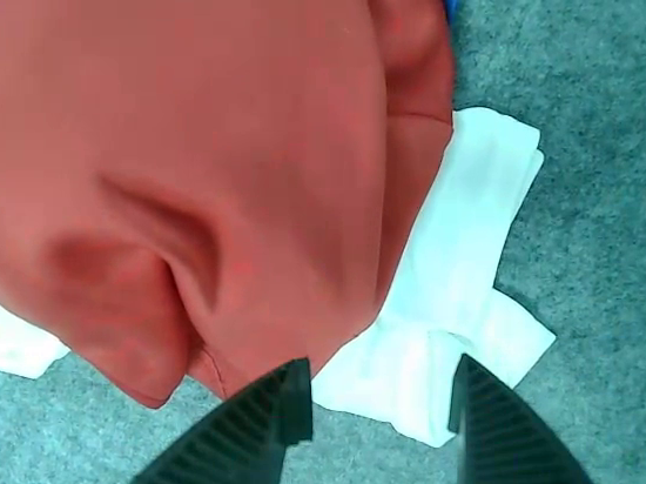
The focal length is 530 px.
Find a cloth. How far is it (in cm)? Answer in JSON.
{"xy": [444, 311], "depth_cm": 21.6}
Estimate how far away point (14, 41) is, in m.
0.11
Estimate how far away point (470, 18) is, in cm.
21.0
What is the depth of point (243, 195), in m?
0.13
